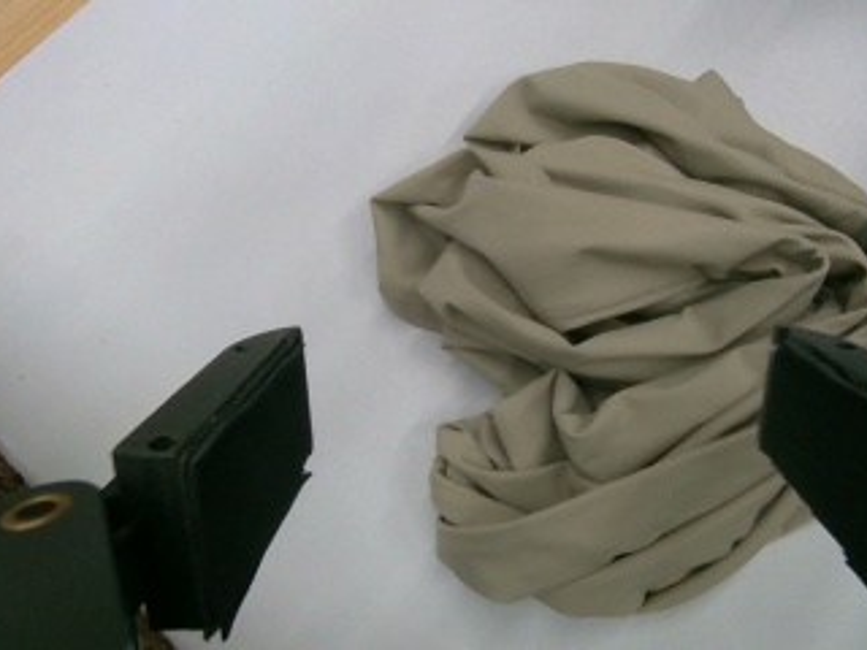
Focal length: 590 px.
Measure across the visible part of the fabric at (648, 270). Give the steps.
Physical size ≈ 20.7 cm
Edges: (604, 64), (715, 580)
Apparent size = √((715 - 604)² + (580 - 64)²) = 528 px
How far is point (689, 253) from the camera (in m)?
0.193
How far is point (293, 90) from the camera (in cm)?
30.3
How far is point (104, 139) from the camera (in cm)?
29.8
